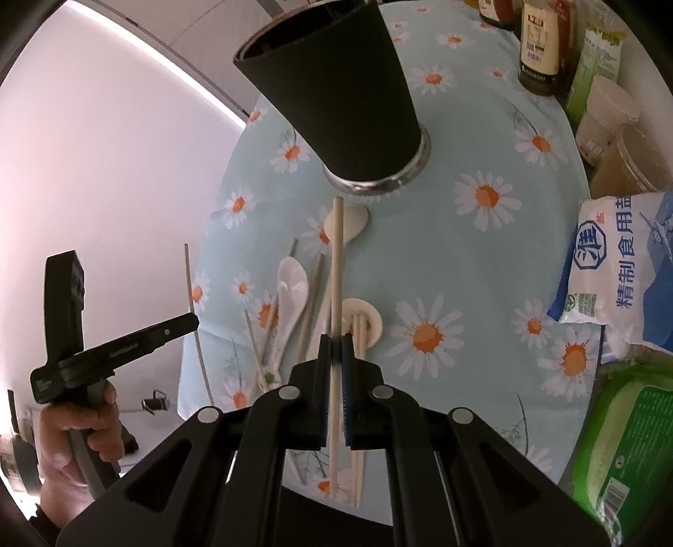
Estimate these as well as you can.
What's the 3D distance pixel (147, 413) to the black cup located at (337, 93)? Approx. 1620 mm.
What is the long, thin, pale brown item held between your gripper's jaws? A thin stick, like a chopstick
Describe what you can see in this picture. A gripper holds a thin stick over a light blue, daisy-patterned tablecloth with spoons, a black container, bottles and packages on it, while a hand holds another black device at the left.
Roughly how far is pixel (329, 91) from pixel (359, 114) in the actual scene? Approx. 30 mm.
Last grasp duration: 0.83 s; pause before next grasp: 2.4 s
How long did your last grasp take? Your last grasp took 0.83 s.
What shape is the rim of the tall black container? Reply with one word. Round
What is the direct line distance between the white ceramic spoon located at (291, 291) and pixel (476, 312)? Approx. 161 mm.
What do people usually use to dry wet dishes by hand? A dish towel
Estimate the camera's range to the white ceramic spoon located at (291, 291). Approx. 234 mm.
